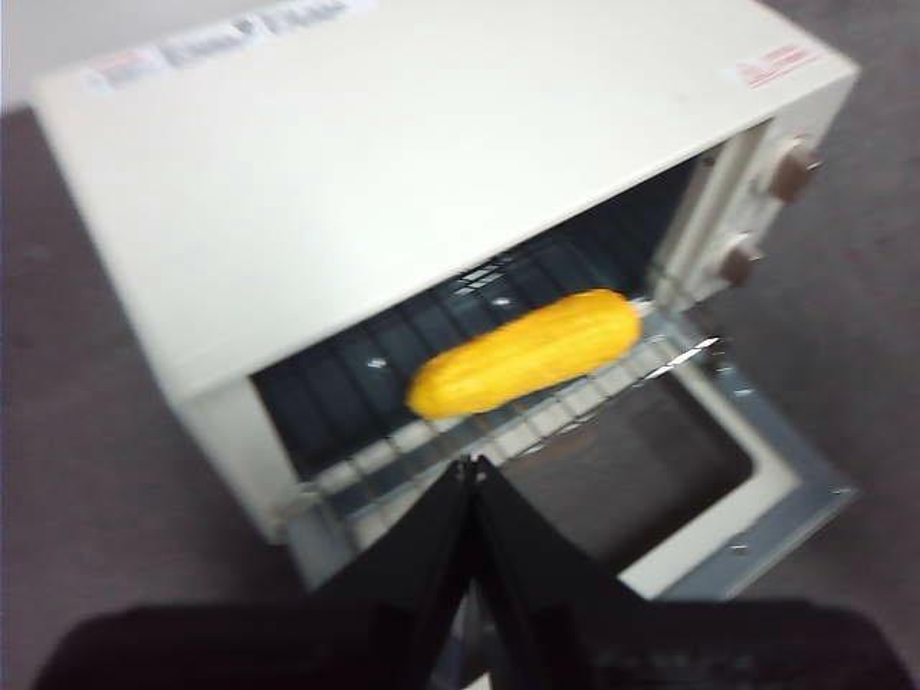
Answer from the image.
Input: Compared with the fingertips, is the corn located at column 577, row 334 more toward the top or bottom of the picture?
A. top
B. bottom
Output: A.
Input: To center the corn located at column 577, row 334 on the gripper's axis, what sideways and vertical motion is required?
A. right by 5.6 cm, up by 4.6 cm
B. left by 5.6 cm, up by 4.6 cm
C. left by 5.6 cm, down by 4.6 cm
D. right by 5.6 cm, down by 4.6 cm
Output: D.
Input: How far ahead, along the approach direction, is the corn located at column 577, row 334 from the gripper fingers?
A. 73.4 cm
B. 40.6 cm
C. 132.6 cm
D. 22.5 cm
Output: D.
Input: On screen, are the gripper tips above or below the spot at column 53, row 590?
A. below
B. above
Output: B.
